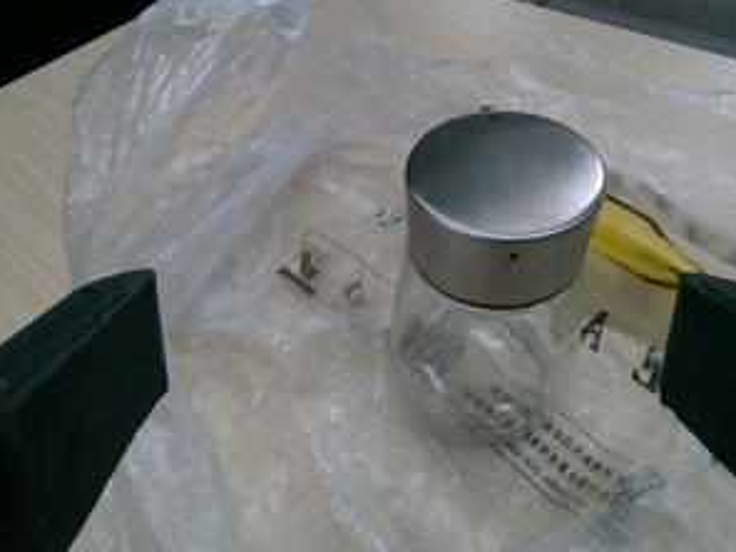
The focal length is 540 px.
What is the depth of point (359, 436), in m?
0.20
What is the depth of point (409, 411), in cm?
20.7
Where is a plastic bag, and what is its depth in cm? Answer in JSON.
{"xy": [259, 103], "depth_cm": 26.2}
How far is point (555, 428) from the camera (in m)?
0.20
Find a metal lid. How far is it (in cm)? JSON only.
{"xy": [506, 172], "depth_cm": 13.7}
